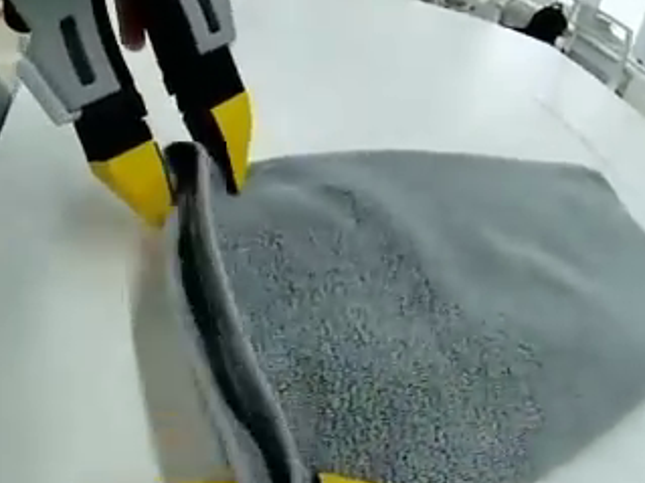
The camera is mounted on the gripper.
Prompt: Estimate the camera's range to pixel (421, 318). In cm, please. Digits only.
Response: 16.1

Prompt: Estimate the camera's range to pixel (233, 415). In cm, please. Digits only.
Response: 12.0

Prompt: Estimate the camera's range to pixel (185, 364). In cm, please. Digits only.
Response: 13.9

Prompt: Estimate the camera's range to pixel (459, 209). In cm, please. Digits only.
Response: 22.0

